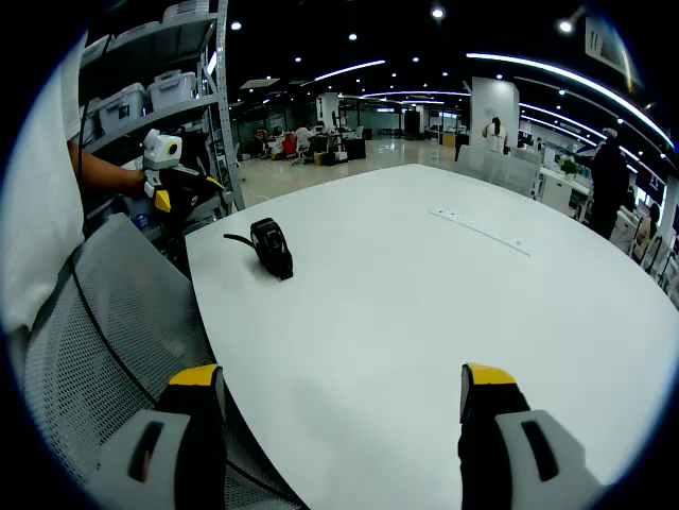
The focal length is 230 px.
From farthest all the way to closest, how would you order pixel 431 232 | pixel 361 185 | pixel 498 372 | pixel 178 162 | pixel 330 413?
1. pixel 361 185
2. pixel 431 232
3. pixel 178 162
4. pixel 330 413
5. pixel 498 372

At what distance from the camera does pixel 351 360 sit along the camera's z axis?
0.787 feet

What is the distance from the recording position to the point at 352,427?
0.17m

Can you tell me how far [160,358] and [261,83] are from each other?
6475 millimetres

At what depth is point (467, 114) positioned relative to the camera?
4.57m

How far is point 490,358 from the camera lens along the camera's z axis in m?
0.21

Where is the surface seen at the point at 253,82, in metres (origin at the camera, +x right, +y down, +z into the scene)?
(-2.243, -4.493, 3.908)

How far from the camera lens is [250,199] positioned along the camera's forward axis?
311.1 cm

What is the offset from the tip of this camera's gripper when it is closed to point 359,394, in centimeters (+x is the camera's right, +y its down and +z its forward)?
(1.3, 7.5, 7.9)

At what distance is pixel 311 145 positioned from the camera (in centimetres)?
480.7

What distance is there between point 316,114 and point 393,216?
651.5cm

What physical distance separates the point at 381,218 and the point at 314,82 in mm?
6739

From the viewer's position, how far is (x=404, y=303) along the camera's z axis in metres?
0.31

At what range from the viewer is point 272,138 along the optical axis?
513.8cm

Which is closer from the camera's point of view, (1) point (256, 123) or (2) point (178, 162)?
(2) point (178, 162)

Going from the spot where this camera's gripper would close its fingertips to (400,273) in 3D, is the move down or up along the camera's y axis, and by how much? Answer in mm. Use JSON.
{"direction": "up", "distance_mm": 44}

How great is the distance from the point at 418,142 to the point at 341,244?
6479mm

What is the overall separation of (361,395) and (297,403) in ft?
0.22

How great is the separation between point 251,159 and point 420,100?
532.8 centimetres

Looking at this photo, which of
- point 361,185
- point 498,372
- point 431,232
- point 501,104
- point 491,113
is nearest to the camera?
point 498,372

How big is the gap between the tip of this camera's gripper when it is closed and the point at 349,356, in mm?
128

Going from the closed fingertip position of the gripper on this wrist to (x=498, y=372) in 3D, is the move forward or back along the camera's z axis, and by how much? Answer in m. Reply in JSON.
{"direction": "back", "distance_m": 0.041}

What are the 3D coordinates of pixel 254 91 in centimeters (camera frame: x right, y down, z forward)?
(-247.7, -475.5, 454.8)

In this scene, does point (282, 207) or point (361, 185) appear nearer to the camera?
point (282, 207)

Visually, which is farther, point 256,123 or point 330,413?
point 256,123

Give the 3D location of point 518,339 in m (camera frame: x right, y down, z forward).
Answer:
(0.242, 0.106, 0.227)

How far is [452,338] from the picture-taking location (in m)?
0.25
